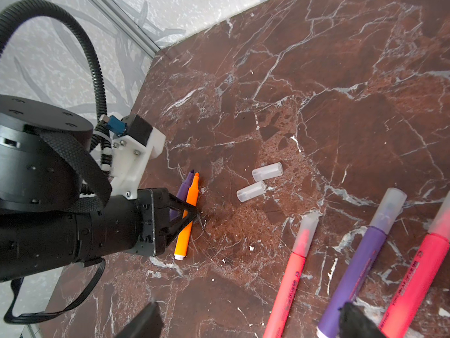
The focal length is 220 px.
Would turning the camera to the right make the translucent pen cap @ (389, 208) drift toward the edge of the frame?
no
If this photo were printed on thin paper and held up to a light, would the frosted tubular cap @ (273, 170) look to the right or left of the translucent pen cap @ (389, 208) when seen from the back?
right
